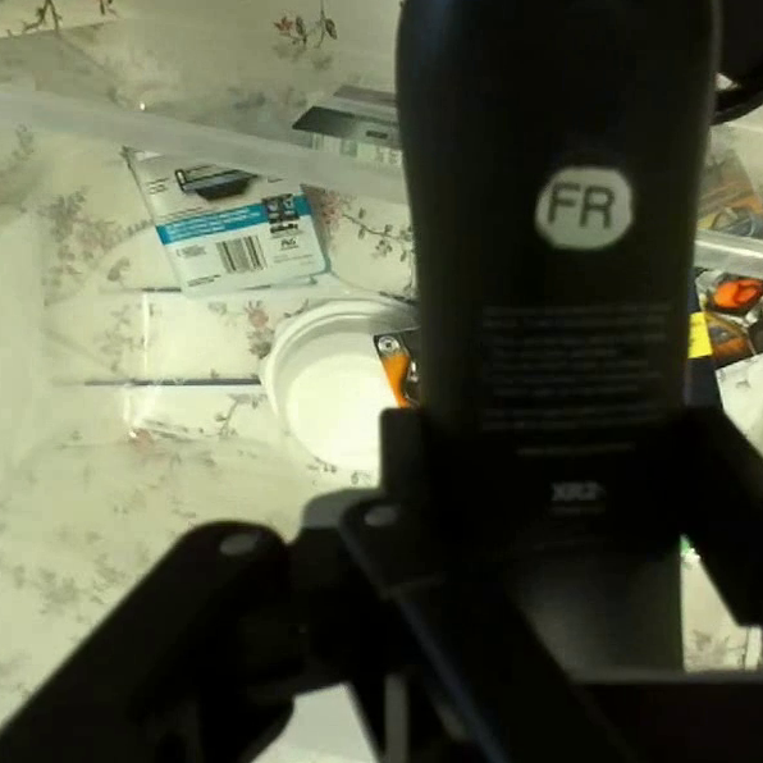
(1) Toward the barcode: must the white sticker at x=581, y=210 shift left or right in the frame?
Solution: left
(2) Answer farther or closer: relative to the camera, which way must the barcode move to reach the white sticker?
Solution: closer
